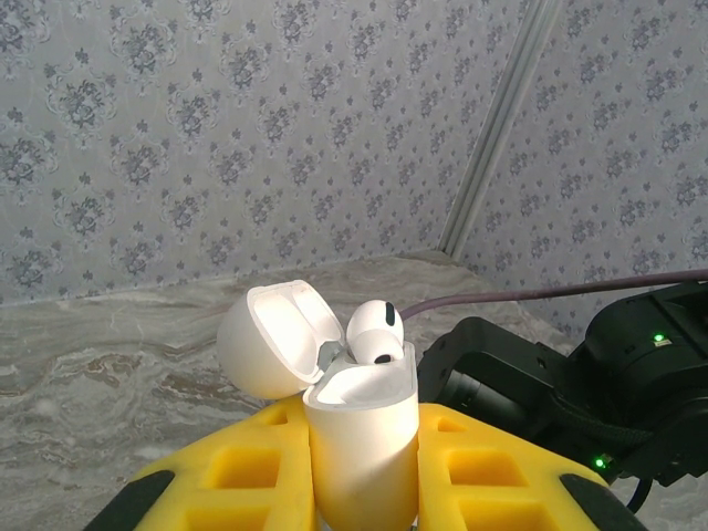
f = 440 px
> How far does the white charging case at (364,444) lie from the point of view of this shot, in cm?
roughly 6.9 cm
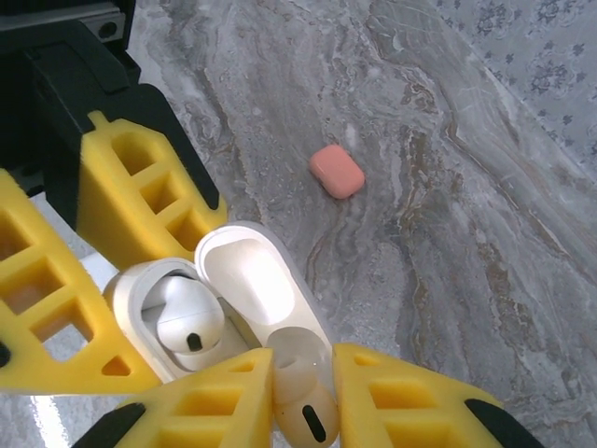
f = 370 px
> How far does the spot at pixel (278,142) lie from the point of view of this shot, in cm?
roughly 41.2 cm
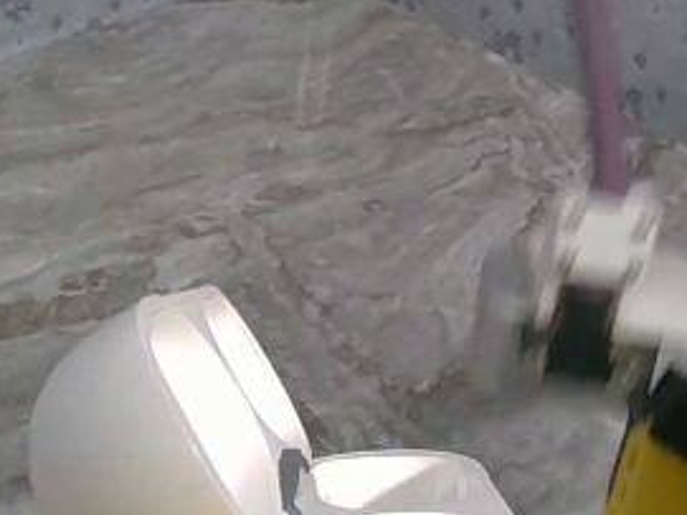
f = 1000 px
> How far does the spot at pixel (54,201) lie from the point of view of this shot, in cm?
roughly 55.4 cm
